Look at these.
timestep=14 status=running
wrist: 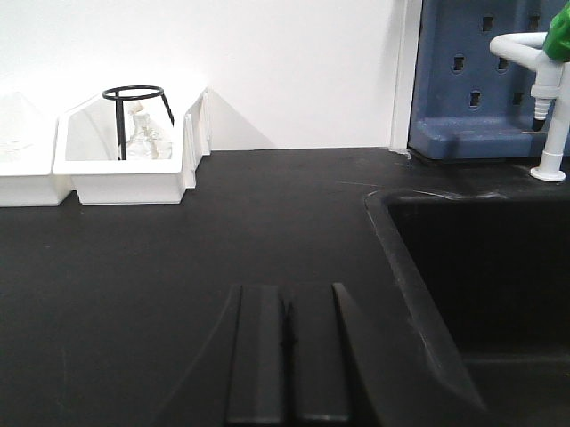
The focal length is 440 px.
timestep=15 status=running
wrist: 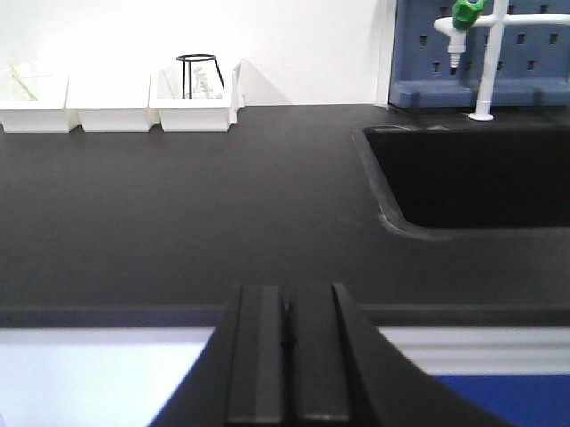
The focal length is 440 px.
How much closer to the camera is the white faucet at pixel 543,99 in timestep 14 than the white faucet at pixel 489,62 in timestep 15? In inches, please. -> 16.8
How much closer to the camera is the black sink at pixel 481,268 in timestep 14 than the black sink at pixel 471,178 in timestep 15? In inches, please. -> 10.8
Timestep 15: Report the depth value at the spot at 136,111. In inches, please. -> 33.6
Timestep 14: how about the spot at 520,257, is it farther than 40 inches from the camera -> No.
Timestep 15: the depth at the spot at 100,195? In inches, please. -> 23.9
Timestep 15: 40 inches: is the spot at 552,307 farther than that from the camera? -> No.
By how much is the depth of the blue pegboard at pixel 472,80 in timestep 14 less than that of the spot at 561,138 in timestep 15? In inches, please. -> 6.0
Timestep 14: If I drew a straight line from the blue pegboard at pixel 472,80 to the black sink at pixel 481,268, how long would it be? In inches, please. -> 11.6
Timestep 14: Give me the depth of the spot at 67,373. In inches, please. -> 12.8
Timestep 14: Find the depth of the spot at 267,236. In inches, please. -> 19.6
